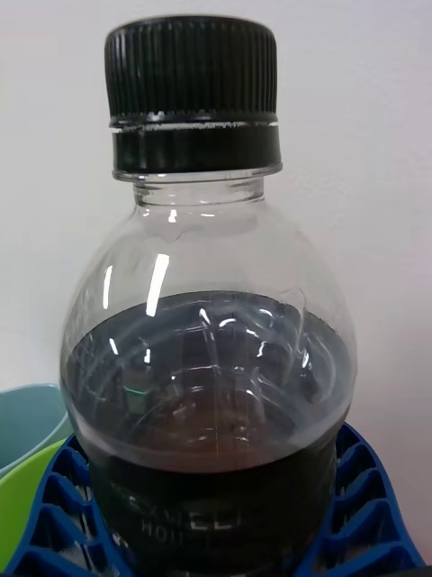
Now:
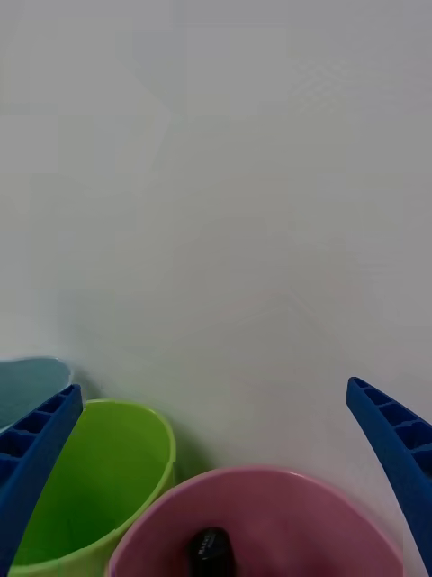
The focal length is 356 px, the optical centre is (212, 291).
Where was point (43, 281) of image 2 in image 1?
[30, 307]
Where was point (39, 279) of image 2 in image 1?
[25, 305]
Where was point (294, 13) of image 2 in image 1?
out of view
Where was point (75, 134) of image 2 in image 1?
[45, 151]
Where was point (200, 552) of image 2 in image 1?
out of view
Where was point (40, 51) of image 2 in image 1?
[0, 65]
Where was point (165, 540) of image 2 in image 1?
out of view
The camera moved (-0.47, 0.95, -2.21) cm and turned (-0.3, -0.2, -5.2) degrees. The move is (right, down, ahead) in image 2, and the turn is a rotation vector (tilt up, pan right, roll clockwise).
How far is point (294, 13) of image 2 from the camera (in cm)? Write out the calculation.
In image 1: out of view, so can't triangulate
Depth ≈ 18.0 cm
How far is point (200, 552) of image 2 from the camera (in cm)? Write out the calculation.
In image 1: out of view, so can't triangulate
Depth ≈ 24.1 cm
